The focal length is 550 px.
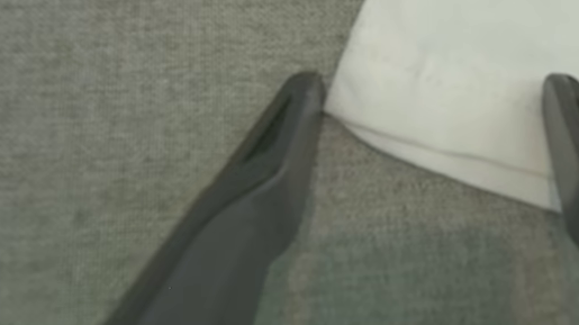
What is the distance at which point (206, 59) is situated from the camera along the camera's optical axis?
0.102 metres

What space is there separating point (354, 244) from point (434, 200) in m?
0.015

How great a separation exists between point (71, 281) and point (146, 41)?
4.1 centimetres

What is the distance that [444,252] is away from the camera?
9.1cm

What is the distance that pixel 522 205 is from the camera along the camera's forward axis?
0.299 ft

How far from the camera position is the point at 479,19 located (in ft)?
0.321

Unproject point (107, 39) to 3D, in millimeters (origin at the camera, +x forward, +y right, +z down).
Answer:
(105, -32, -22)

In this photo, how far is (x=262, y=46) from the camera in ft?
0.332

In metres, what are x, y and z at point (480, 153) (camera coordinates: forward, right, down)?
(0.091, 0.033, -0.001)

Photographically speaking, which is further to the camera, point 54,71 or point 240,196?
point 54,71

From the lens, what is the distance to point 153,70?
0.336ft

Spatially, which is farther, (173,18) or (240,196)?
(173,18)

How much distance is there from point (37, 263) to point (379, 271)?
53 mm

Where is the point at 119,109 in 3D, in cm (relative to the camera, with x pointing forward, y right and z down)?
(10.2, -2.8, -1.0)

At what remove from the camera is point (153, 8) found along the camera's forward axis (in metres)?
0.105

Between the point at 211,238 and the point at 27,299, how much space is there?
3.9 centimetres

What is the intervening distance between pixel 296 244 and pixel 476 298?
0.101 ft

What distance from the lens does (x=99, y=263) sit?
9.7 cm

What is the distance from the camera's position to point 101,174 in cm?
10.0

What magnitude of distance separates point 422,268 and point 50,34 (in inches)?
3.04
